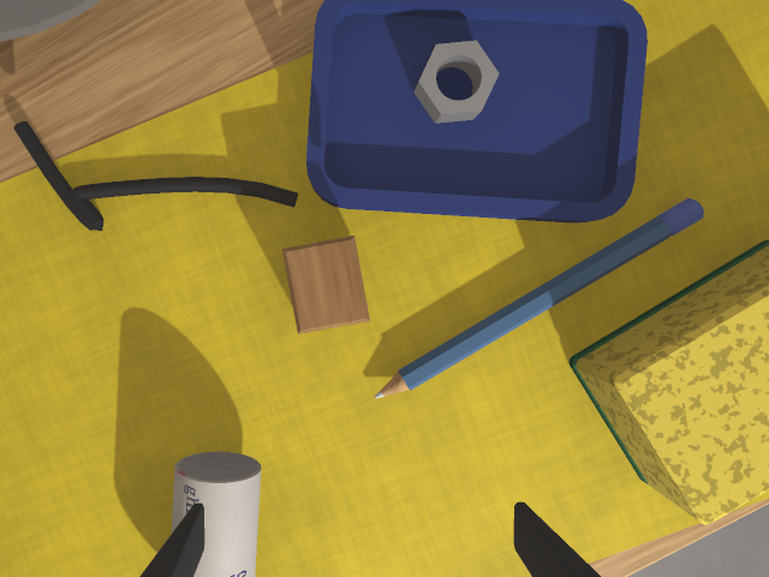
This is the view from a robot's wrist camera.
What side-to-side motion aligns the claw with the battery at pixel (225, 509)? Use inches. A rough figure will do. 2 in left
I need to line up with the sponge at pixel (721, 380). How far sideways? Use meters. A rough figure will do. 0.12 m right
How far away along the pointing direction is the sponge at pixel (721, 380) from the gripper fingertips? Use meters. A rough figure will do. 0.03 m
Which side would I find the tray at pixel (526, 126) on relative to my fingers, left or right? right
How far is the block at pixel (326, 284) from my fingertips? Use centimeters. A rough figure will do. 8 cm
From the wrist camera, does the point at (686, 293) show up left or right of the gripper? right
